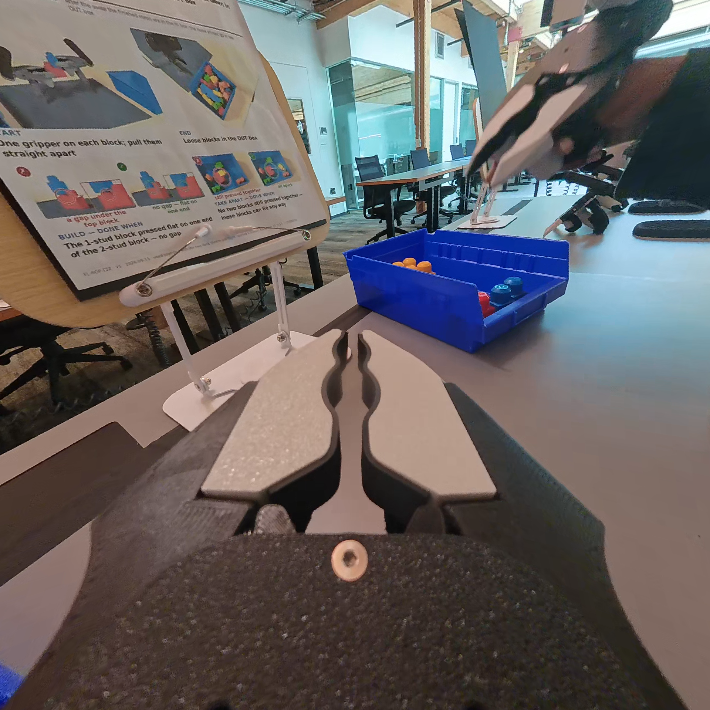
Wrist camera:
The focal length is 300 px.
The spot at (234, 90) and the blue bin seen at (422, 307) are 13.2 inches apart.
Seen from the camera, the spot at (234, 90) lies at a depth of 12.8 inches.
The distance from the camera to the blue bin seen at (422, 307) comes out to 17.0 inches.
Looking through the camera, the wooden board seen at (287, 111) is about 14.6 inches away.
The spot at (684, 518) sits 8.2 inches from the camera.
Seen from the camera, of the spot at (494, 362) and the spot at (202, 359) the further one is the spot at (202, 359).
